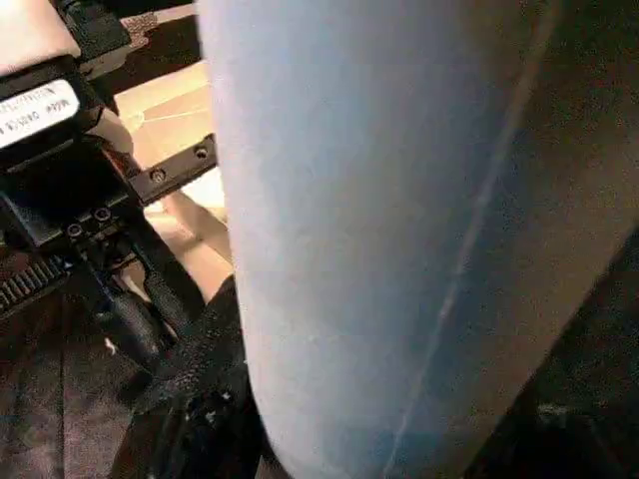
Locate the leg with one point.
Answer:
(399, 231)

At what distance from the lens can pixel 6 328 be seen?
0.259m

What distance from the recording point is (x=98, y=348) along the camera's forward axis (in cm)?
24.3
